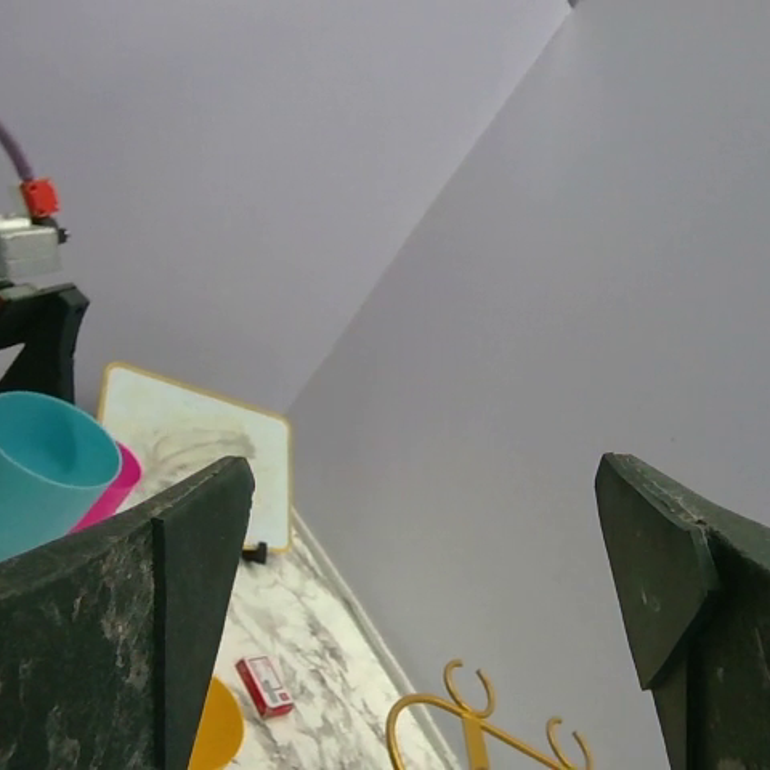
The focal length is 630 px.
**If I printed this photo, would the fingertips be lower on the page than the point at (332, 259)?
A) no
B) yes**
B

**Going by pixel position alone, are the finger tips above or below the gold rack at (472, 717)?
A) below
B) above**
B

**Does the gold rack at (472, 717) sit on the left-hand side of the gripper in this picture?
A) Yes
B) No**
B

